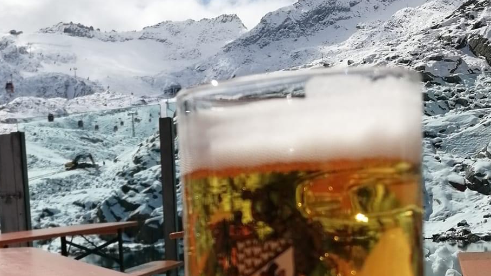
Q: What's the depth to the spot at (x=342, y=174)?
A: 30.9 cm
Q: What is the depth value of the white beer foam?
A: 30.9 cm
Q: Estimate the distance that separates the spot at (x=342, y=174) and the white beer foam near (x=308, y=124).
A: 1.7 cm
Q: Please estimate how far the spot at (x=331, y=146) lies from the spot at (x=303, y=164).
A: 0.9 cm
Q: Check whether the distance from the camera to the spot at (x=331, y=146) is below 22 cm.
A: no
